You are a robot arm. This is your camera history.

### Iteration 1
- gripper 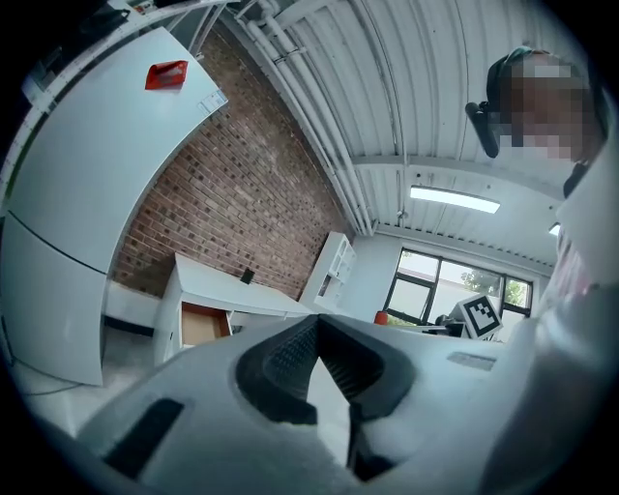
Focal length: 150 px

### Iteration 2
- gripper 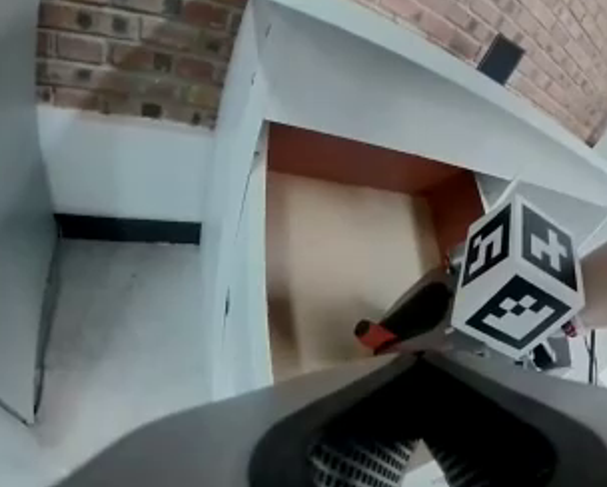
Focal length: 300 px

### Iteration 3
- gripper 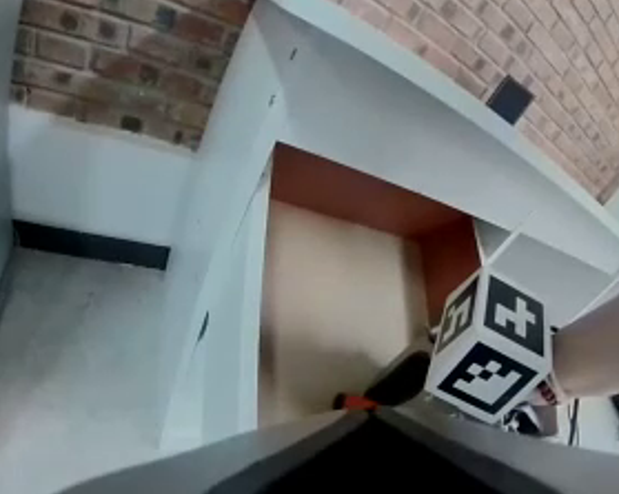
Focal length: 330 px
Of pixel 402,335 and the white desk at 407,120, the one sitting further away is pixel 402,335.
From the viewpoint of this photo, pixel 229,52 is 63.8 cm away.
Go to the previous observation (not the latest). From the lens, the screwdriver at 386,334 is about 29.3 cm away.
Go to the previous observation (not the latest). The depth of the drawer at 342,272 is 35.8 cm.
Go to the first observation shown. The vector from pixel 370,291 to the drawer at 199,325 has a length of 295.2 cm.
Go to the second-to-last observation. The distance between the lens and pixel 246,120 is 20.3 cm.
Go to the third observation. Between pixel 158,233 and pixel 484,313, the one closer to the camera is pixel 484,313.
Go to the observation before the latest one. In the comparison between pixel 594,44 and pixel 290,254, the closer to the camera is pixel 290,254.
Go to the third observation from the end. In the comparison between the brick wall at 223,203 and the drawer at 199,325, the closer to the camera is the drawer.
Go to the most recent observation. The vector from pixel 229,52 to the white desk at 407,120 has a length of 57.0 cm.
